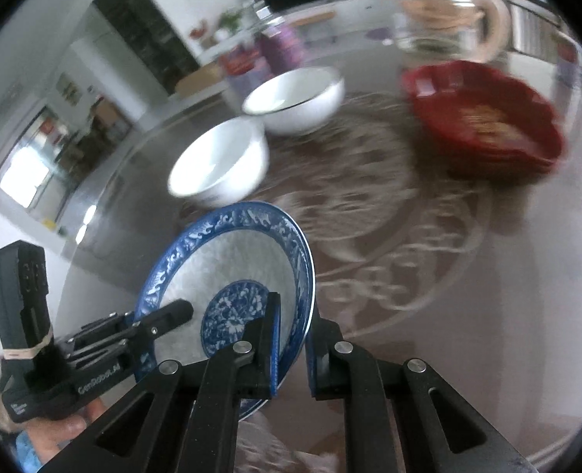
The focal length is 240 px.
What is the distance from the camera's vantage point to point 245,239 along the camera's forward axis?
0.160 m

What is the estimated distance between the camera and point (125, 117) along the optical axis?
3162 millimetres

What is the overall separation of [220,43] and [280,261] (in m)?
3.133

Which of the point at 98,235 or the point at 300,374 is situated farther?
the point at 98,235

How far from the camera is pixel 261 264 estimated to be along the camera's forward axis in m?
0.153

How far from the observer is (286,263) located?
0.133m

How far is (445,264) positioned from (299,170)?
172 millimetres

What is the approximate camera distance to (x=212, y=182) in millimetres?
256

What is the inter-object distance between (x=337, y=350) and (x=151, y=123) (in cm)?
370.6

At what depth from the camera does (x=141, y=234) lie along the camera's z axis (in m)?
0.319

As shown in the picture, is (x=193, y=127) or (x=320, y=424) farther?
(x=193, y=127)

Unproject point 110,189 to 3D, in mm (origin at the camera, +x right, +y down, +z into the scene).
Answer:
(-496, -131, 512)

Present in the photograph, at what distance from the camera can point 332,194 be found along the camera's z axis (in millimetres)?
216

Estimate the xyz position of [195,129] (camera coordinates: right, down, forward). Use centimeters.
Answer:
(-19.5, -22.1, 43.0)

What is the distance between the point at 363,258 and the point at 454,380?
115 mm

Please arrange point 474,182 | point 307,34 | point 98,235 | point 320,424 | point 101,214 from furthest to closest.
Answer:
point 307,34 > point 101,214 > point 98,235 > point 474,182 > point 320,424

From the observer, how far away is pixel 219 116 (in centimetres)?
41.4

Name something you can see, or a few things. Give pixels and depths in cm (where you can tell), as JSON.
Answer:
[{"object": "mat", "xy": [387, 222], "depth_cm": 18.3}, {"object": "red bowl", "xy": [484, 110]}]
